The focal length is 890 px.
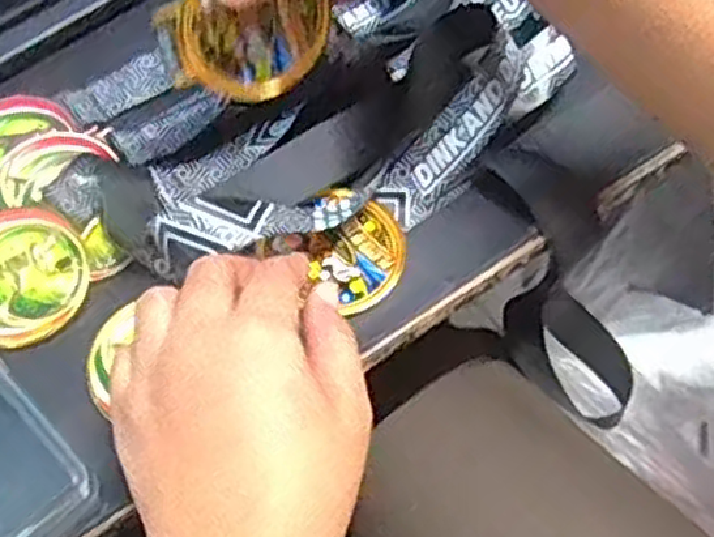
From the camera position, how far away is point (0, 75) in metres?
0.446

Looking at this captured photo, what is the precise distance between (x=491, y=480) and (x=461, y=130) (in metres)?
0.188

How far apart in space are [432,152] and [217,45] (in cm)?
10.5

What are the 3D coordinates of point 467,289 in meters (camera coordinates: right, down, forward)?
(0.048, 0.009, 0.392)

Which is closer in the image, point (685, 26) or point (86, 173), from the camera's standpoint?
point (685, 26)

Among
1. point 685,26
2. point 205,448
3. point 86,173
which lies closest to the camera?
point 205,448

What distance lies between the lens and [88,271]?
381 mm

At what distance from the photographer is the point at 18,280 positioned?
0.375 m

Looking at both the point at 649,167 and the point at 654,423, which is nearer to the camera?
the point at 649,167

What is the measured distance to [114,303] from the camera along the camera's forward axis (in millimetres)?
391

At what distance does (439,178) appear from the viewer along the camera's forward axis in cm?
40.1

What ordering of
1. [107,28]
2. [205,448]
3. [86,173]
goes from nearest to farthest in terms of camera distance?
[205,448]
[86,173]
[107,28]

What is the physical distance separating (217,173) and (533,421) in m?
0.223

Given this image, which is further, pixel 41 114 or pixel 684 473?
pixel 684 473

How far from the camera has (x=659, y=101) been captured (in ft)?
1.087

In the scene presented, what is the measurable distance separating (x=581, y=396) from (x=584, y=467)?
0.068m

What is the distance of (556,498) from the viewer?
474 millimetres

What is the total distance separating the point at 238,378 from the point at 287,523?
46mm

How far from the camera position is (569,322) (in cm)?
54.3

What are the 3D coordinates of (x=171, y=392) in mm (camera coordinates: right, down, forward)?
(-59, 39, 279)

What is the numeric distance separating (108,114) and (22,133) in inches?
1.68

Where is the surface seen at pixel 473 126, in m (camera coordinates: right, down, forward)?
(0.049, -0.061, 0.390)

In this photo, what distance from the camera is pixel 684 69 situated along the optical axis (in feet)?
1.042
